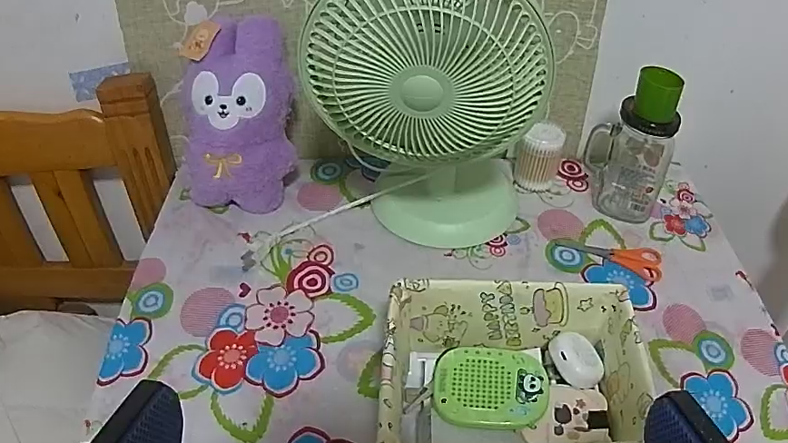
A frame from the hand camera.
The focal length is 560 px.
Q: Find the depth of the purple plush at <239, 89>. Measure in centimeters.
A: 58.7cm.
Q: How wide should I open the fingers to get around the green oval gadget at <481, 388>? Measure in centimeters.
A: 9.2cm.
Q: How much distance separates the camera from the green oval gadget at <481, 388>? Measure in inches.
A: 16.6in.
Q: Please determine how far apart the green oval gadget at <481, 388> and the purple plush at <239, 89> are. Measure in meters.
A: 0.407m.
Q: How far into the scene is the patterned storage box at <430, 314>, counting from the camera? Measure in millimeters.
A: 462mm.
